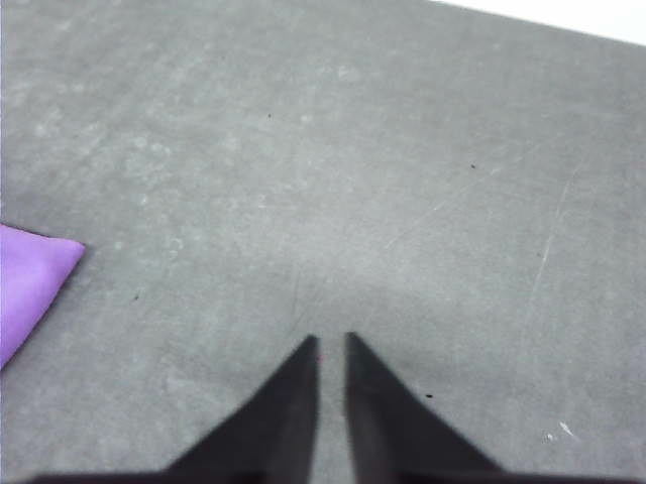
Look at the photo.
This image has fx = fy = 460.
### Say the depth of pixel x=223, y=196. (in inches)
around 17 in

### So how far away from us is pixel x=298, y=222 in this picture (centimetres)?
around 43 cm

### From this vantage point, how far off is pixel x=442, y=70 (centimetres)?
around 56 cm

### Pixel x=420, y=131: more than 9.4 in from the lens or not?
yes

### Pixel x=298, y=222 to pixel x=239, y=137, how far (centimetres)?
around 12 cm

